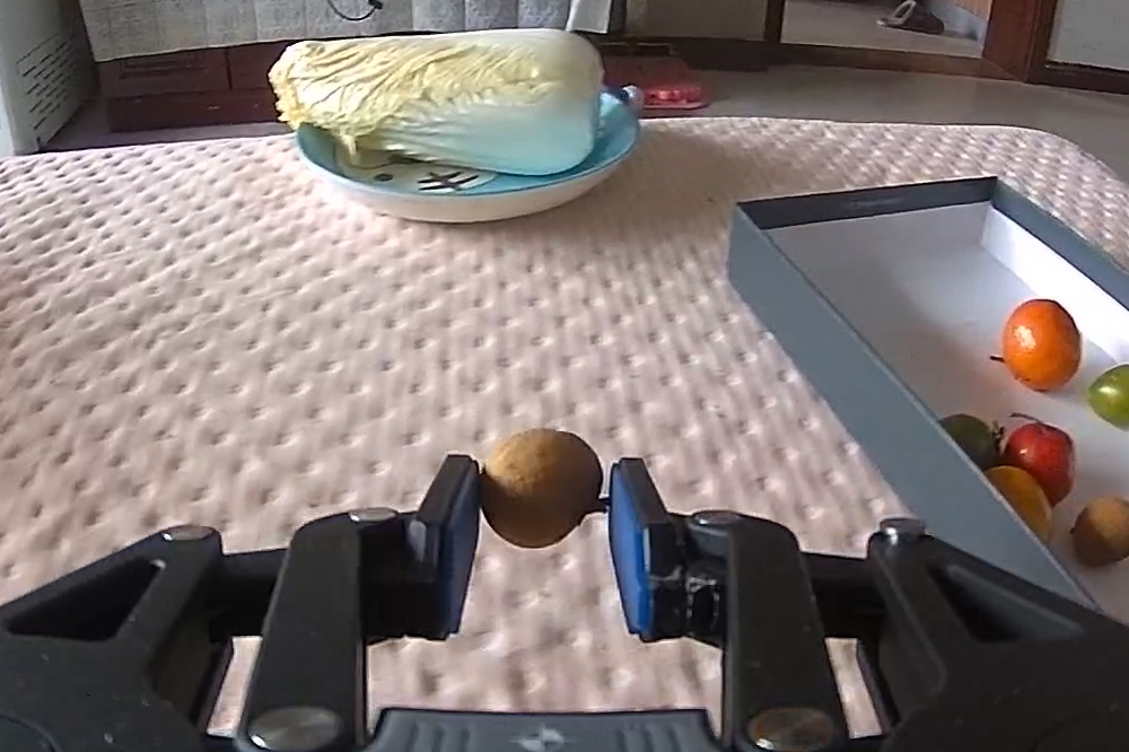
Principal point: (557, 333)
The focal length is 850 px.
Camera-frame coordinates of the napa cabbage (x right, y up, z backward), in centimeters? -> (-5.9, 10.3, -46.0)
